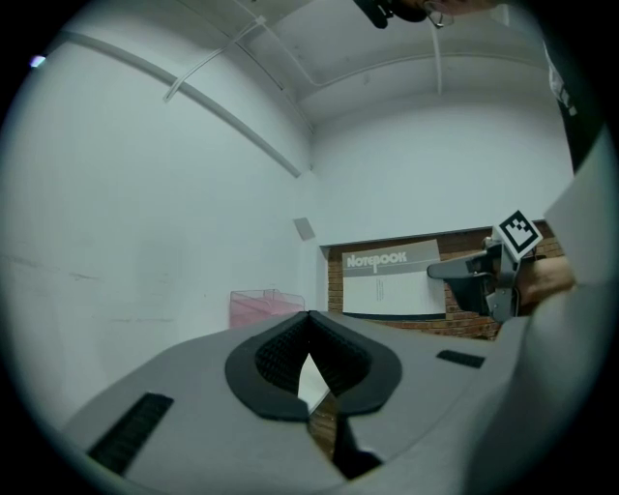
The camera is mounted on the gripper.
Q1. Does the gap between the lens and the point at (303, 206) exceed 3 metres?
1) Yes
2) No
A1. 2)

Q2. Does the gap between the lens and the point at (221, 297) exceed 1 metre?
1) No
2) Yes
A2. 1)

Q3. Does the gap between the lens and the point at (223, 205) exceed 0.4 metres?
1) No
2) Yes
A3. 2)

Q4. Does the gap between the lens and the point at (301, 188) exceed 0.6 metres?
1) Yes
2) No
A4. 1)

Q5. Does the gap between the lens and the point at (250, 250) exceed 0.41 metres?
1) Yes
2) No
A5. 1)

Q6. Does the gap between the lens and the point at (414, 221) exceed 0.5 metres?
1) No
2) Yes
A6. 2)

